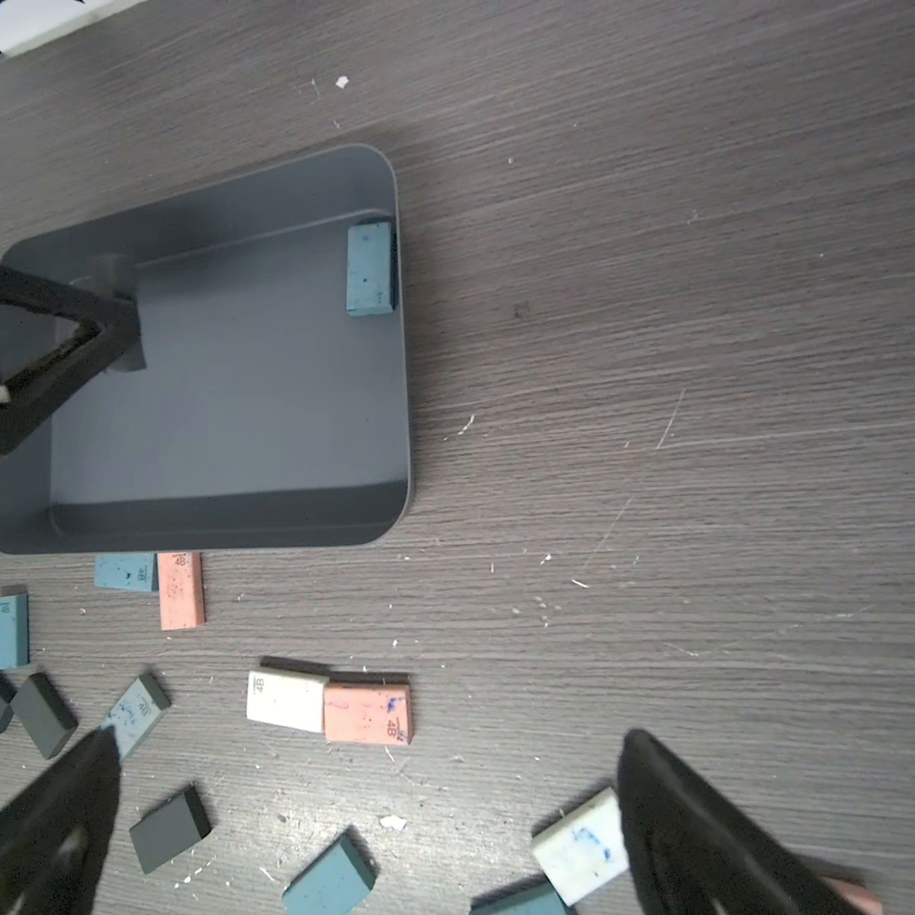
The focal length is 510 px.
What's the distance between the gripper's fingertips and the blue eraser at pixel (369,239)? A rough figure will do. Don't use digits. Two hundred forty-five millimetres
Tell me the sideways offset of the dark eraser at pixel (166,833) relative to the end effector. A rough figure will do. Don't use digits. Left by one hundred twenty-two millimetres
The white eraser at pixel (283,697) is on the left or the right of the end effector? Left
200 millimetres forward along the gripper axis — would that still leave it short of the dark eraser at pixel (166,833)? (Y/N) N
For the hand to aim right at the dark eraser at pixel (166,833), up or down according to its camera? Down
